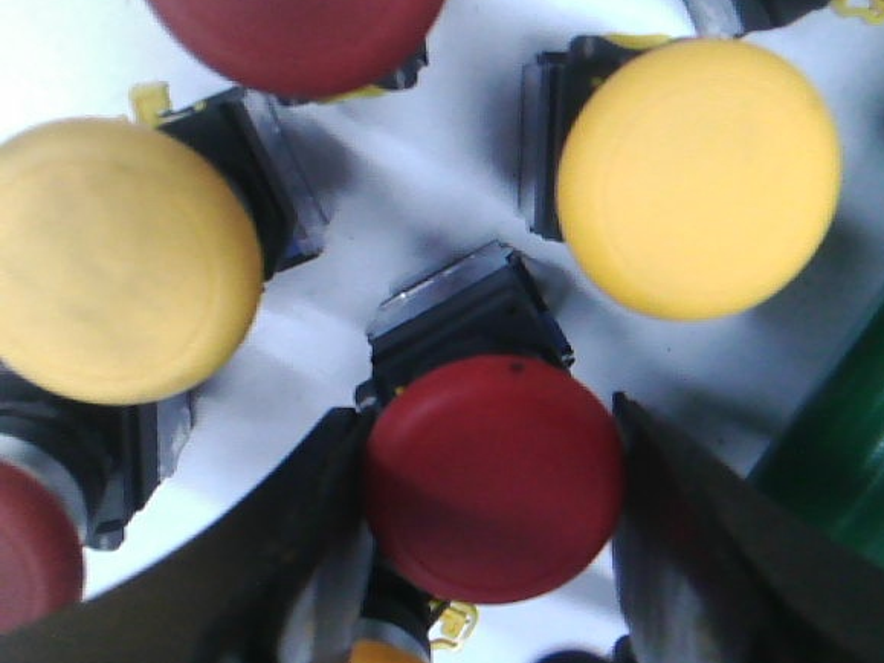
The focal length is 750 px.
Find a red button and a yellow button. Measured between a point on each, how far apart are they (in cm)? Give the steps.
Red button: at (496, 472), depth ≈ 10.9 cm
Yellow button: at (700, 177), depth ≈ 9.9 cm
Gap in the image plane ≈ 4.9 cm
Depth gap = 10.9 − 9.9 = 1.0 cm
Straight-line distance = √(gap in the image plane² + depth gap²) = √(4.9² + 1.0²) = 5.0 cm
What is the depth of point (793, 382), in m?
0.195
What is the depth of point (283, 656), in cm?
7.6
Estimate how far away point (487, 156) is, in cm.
17.1
